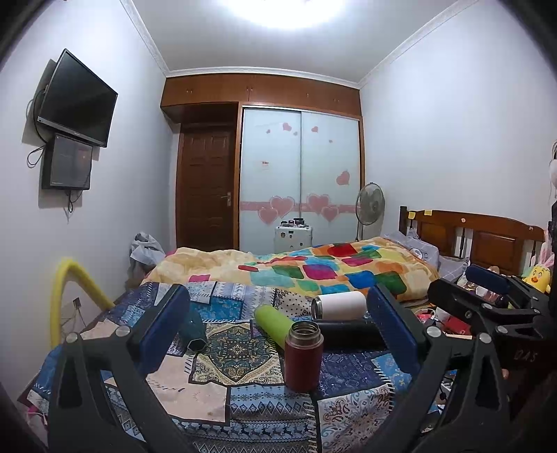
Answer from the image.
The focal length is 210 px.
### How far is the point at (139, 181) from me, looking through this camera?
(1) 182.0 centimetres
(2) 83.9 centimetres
(1)

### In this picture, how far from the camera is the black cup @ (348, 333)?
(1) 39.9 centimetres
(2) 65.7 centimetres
(1)

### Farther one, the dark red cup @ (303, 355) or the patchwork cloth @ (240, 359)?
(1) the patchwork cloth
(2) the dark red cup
(1)

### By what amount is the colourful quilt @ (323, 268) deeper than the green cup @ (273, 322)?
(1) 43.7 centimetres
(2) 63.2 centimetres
(2)

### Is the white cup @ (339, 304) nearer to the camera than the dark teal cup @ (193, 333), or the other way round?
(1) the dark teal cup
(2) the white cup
(1)

